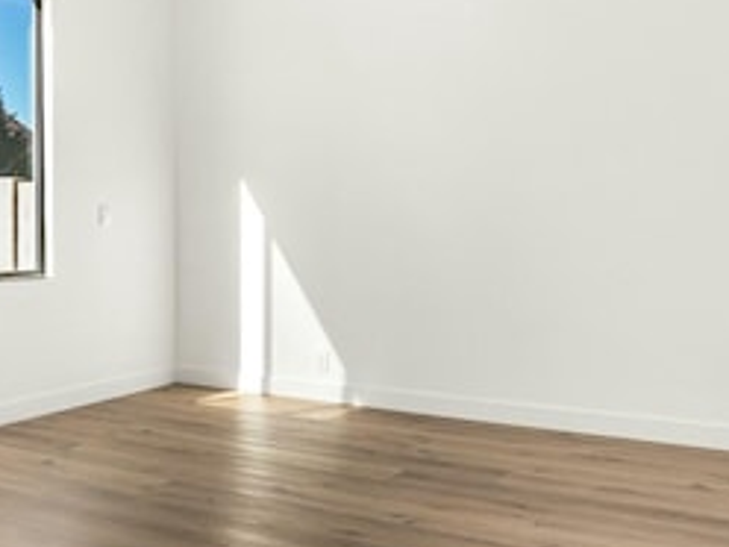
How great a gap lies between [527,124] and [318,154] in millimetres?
1214

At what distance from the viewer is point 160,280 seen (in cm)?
574

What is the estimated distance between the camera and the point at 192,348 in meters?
5.82

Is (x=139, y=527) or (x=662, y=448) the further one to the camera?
(x=662, y=448)

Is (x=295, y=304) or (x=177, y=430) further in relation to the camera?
(x=295, y=304)

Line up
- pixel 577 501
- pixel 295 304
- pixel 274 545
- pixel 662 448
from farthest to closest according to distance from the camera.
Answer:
pixel 295 304, pixel 662 448, pixel 577 501, pixel 274 545

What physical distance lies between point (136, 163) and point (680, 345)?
10.4 ft

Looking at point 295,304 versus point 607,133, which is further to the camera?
point 295,304

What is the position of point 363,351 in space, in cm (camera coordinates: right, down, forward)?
(-3, 43, 526)

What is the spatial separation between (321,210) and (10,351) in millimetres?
1915

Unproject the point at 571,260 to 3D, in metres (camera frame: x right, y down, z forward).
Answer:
(0.99, -0.07, 4.71)

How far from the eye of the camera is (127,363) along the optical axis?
5496mm

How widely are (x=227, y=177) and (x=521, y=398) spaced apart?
218 cm

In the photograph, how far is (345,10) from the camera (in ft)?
17.1

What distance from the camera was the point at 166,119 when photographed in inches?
226

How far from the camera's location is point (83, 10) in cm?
506

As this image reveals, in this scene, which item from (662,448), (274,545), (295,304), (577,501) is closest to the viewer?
(274,545)

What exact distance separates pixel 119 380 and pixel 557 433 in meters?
2.50

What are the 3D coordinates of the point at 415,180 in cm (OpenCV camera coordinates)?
(26, -51, 506)

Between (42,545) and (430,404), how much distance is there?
8.47 ft

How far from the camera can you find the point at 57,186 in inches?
195

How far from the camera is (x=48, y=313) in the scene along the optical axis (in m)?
4.88

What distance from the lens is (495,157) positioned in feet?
15.9
